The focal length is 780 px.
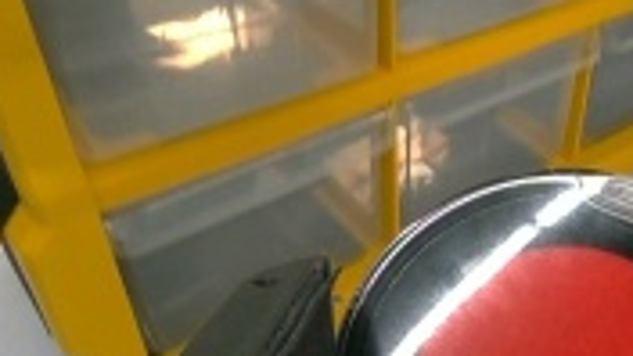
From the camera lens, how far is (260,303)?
0.287 ft

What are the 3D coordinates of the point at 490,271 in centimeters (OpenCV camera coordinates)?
(2.0, 1.1, 8.8)

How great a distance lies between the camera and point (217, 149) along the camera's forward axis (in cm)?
28.2

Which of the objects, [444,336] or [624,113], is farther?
[624,113]

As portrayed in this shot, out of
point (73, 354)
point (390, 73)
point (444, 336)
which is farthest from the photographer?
point (390, 73)

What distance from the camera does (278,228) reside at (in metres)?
0.331

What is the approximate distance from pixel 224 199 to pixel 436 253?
207mm

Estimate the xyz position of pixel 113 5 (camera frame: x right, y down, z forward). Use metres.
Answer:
(-0.054, -0.047, 0.242)

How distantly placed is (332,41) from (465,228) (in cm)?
21.1

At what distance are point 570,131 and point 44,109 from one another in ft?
0.882

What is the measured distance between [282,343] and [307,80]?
0.224m

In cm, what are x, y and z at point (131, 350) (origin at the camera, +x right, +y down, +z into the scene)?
(-6.5, 6.3, 29.6)

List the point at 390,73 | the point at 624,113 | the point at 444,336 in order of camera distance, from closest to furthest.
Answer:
1. the point at 444,336
2. the point at 390,73
3. the point at 624,113

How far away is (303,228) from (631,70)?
0.695 ft

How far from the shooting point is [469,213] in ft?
0.300

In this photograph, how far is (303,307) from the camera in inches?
3.40

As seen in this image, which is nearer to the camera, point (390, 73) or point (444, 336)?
point (444, 336)

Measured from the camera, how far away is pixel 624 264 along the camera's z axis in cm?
8.5

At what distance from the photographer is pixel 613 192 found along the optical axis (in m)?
0.088

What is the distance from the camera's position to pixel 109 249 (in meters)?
0.271

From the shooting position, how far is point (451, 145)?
36.5cm

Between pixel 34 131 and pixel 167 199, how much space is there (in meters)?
0.053
